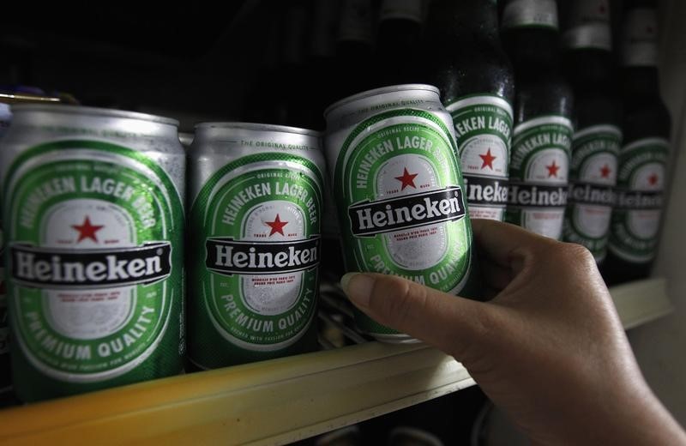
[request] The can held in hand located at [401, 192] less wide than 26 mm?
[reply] no
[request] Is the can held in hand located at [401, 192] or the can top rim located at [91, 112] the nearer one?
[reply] Of the can held in hand located at [401, 192] and the can top rim located at [91, 112], the shallower in depth is the can top rim.
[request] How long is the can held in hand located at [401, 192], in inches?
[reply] End to end, the can held in hand located at [401, 192] spans about 4.4 in.
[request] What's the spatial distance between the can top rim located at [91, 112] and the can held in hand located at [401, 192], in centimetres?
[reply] The can held in hand located at [401, 192] lies at a distance from the can top rim located at [91, 112] of about 12.4 cm.
